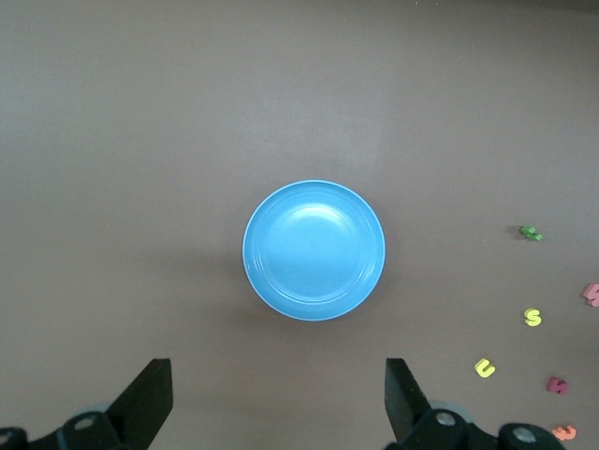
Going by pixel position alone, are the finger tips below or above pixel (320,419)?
above

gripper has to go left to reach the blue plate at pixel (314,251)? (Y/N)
N

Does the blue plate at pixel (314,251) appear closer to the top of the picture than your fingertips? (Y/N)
Y

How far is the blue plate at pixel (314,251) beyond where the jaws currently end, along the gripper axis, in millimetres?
357

